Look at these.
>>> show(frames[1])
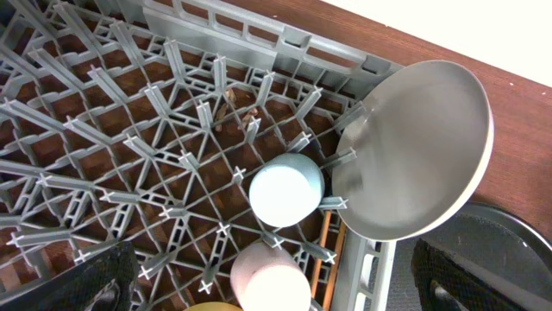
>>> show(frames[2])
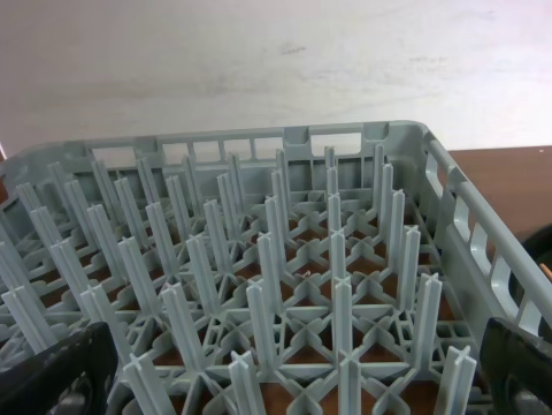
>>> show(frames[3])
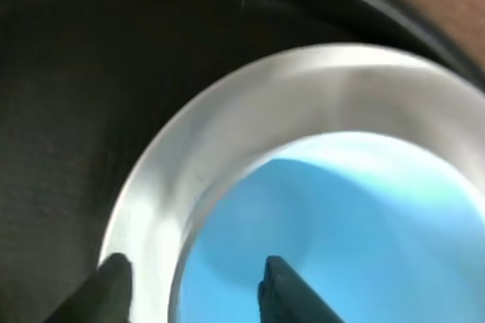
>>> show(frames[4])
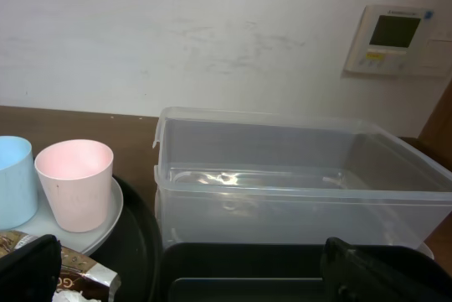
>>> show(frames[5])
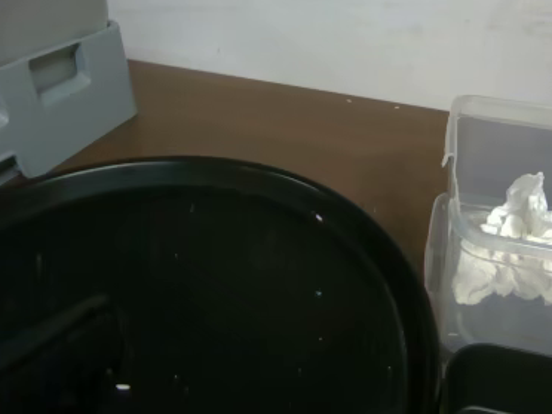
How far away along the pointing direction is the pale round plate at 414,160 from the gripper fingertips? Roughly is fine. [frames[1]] 17 cm.
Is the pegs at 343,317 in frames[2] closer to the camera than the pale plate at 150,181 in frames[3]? No.
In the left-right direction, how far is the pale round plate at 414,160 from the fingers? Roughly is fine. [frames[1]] 13 cm to the right.
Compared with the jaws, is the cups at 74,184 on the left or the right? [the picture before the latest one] Left.
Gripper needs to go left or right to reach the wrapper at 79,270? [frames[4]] Left.
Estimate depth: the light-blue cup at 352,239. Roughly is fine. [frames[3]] 17 cm.
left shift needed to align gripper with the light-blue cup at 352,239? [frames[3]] No.
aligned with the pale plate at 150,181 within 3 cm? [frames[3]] Yes.
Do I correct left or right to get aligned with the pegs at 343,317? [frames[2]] Right.
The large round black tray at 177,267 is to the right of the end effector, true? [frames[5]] No.
